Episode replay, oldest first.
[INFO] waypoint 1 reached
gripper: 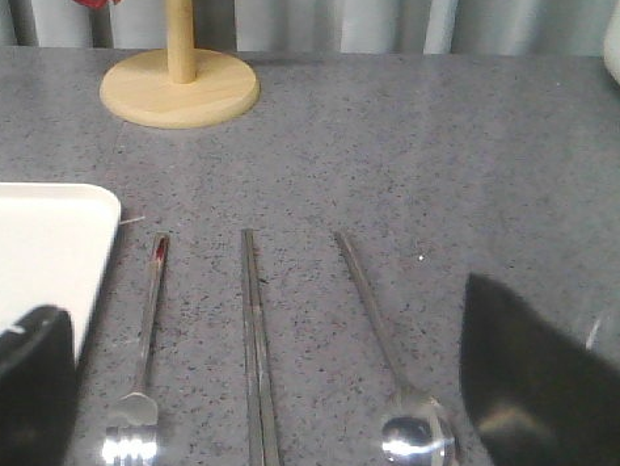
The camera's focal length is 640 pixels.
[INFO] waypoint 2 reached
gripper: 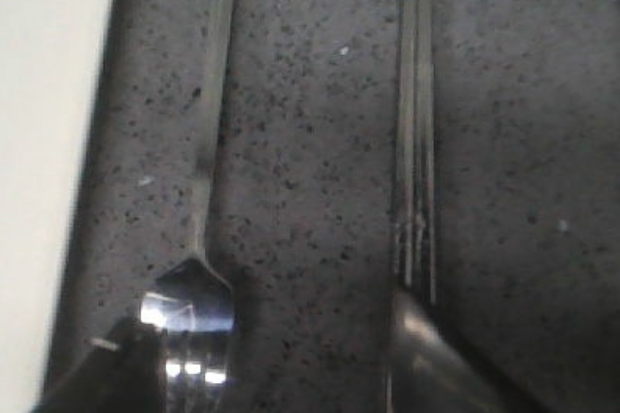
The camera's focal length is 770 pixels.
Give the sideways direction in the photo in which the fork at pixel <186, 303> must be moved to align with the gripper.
Right.
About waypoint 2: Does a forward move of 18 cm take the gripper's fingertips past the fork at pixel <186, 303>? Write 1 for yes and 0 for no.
1
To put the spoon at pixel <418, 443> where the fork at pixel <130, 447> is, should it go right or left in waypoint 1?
Left.
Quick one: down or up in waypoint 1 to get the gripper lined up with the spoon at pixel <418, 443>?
Down.
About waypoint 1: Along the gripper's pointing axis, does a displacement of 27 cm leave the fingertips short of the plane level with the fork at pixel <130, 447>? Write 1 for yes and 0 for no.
0
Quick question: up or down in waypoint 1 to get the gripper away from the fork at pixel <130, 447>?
Up.
